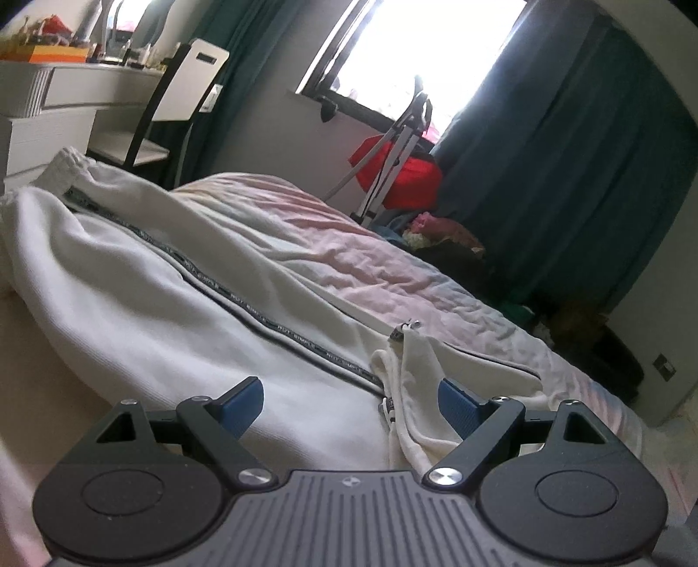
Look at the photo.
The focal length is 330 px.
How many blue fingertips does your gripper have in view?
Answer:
Two blue fingertips
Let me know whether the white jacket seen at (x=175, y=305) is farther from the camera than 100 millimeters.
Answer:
Yes
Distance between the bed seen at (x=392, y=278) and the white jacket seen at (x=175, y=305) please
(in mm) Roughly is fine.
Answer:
Roughly 434 millimeters in a straight line.
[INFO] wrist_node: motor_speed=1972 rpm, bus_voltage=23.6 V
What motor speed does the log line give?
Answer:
The log line gives a motor speed of 1972 rpm.
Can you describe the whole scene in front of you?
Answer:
My gripper is over a bed with a pale, multicoloured cover, and a white garment with a dark zip is spread across it. Behind the bed are a bright window with dark teal curtains, a folded metal frame and something red. A white desk with a chair stands at the upper left.
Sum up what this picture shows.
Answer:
A two-fingered gripper is in front of a white zipped garment lying on a bed in a room with a bright window and dark teal curtains.
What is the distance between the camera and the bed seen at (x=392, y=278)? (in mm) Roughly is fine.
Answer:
Approximately 599 millimeters.
